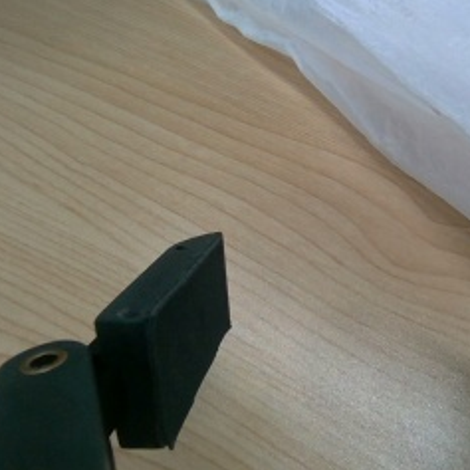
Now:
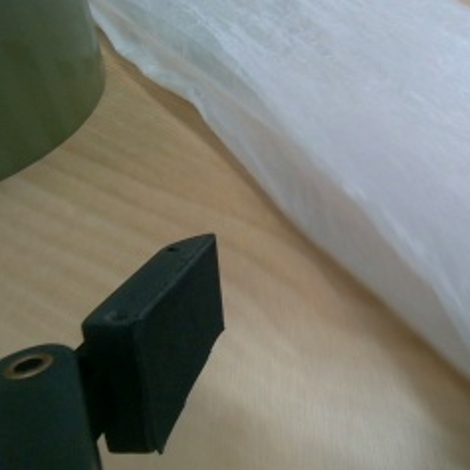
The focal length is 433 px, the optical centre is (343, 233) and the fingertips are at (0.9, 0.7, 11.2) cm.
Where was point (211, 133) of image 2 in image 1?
[306, 83]
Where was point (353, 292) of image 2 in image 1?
[446, 215]
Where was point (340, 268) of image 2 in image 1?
[431, 195]
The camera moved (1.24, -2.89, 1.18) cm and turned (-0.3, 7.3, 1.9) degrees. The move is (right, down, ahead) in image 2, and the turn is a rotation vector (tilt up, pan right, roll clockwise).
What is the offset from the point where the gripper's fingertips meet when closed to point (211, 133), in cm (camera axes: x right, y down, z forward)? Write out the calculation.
In image 1: (306, 83)
Lens distortion: small
Corrected for the turn = (306, 83) rotated by (0.3, -7.3, -1.9) degrees = (244, 80)
Shift in y = 80 - 133 = -53 px
Pixels from centre = 80 - 233 = -153 px
Depth = (focal length * move down - pixels from centre * move ahead) / shift = (433 * (-2.89) - (-153) * 1.18) / (-53) = (-1251.37 - (-180.54)) / (-53) = -1070.83 / (-53) = 20.2 cm
Right of the camera = (x - centre x) * depth / focal length = (211 - 343) * 20.2 / 433 = -6.2 cm
Down from the camera = (y - centre y) * depth / focal length = (133 - 233) * 20.2 / 433 = -4.7 cm
From the fingertips = (right, down, depth) - fingertips = (-6.2, -4.7, 20.2) - (0.9, 0.7, 11.2) = (-7.1, -5.4, 9.0) cm
Between the fingers? no
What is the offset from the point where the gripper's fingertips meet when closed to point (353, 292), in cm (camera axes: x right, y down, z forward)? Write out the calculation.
In image 1: (446, 215)
Lens distortion: small
Corrected for the turn = (446, 215) rotated by (0.3, -7.3, -1.9) degrees = (388, 211)
Shift in y = 211 - 292 = -81 px
Pixels from centre = 211 - 233 = -22 px
Depth = (focal length * move down - pixels from centre * move ahead) / shift = (433 * (-2.89) - (-22) * 1.18) / (-81) = (-1251.37 - (-25.96)) / (-81) = -1225.41 / (-81) = 15.1 cm
Right of the camera = (x - centre x) * depth / focal length = (353 - 343) * 15.1 / 433 = 0.3 cm
Down from the camera = (y - centre y) * depth / focal length = (292 - 233) * 15.1 / 433 = 2.1 cm
From the fingertips = (right, down, depth) - fingertips = (0.3, 2.1, 15.1) - (0.9, 0.7, 11.2) = (-0.6, 1.4, 3.9) cm
Between the fingers? no
